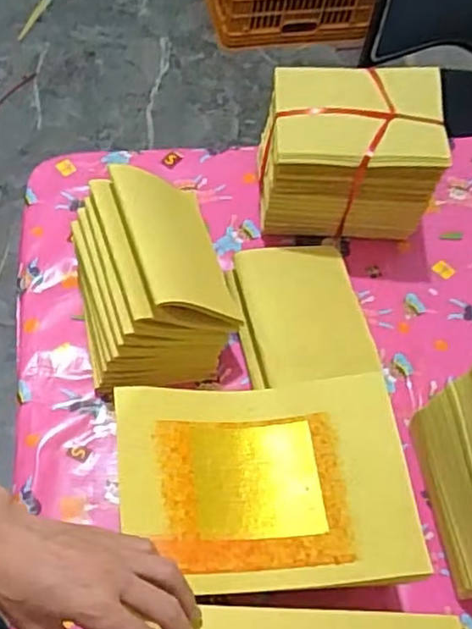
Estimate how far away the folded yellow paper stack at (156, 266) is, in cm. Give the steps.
Edges: (110, 166), (109, 394)
True span ≈ 21.8 cm
Apparent span = √((110 - 109)² + (394 - 166)²) = 228 px
Focal length ≈ 660 px
Depth = focal length × true span / apparent span = 660 × 21.8 / 228 = 63.1 cm
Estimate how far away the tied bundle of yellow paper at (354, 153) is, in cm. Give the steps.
Edges: (257, 153), (451, 154)
True span ≈ 20.1 cm
Apparent span = √((451 - 257)² + (154 - 153)²) = 194 px
Depth = focal length × true span / apparent span = 660 × 20.1 / 194 = 68.4 cm
